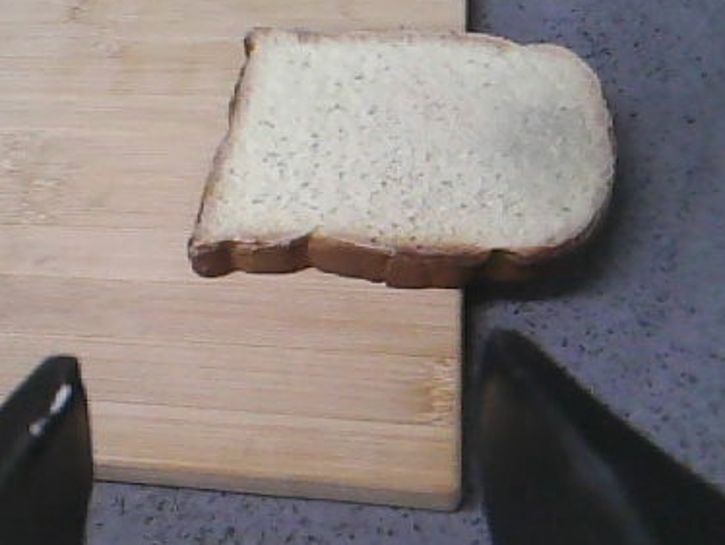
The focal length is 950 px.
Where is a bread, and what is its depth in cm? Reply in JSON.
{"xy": [404, 158], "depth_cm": 33.0}
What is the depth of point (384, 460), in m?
0.278
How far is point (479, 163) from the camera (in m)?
0.324
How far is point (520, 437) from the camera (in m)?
0.097
